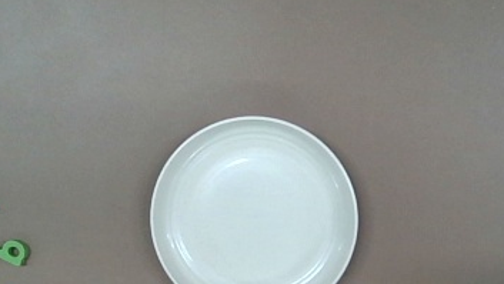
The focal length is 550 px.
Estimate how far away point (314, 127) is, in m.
0.54
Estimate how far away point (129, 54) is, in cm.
53.4
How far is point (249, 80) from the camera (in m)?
0.53
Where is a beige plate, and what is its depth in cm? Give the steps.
Position in the image: (256, 220)
Edges: (150, 219), (359, 219)
Size in the image = 359 - 150 = 209 px
Real size ≈ 20.0 cm
Depth = focal length × real size / size in the image = 550 × 20.0 / 209 = 52.6 cm
